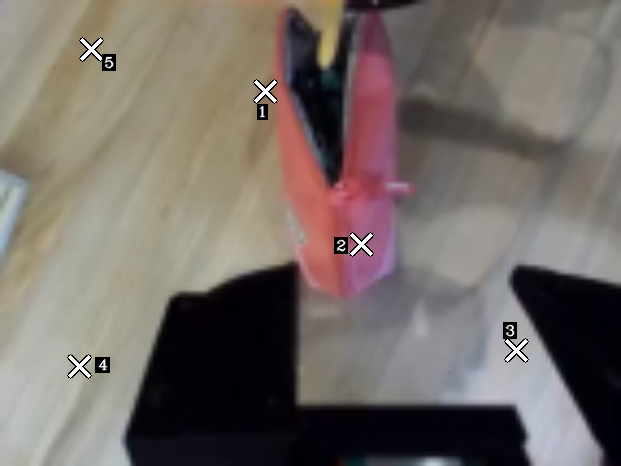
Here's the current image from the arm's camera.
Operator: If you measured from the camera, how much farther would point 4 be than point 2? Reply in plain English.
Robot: About 6.2 centimeters further away.
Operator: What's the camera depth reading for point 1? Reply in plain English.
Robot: Roughly 44.5 centimeters.
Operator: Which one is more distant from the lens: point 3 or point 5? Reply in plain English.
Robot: I think point 5.
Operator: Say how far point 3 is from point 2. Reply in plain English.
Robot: Close to 17.0 centimeters.
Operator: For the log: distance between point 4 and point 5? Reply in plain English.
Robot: Roughly 30.2 centimeters.
